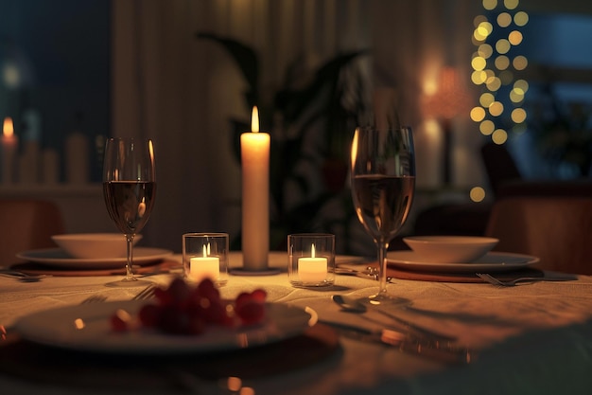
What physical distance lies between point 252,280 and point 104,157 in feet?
0.89

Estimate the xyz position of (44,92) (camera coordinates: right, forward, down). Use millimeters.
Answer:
(-1413, 4121, -591)

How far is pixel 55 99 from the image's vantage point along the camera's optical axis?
13.6ft

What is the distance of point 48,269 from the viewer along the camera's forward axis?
1158 mm

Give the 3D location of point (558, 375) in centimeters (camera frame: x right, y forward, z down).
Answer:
(23, 65, 16)

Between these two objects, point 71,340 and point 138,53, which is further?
point 138,53

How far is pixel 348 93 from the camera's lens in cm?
500

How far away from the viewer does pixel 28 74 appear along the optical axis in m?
4.07

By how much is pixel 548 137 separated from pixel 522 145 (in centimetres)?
77

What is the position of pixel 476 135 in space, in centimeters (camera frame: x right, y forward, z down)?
(144, 586, -49)

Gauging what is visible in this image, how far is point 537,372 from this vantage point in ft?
2.04

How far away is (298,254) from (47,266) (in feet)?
1.42

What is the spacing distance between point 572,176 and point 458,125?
56.9 inches

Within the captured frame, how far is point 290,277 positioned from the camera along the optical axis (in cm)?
103

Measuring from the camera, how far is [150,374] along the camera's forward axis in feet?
1.58

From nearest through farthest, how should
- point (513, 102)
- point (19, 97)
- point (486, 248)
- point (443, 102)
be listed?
point (486, 248), point (19, 97), point (443, 102), point (513, 102)

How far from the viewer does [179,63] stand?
184 inches

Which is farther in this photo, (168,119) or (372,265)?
(168,119)

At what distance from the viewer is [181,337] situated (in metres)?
0.51

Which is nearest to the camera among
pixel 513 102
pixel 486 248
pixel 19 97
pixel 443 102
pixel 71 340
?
pixel 71 340

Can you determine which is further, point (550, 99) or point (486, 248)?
point (550, 99)

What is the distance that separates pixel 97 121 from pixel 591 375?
4.04 meters

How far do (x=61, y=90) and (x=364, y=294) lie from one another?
11.9 ft
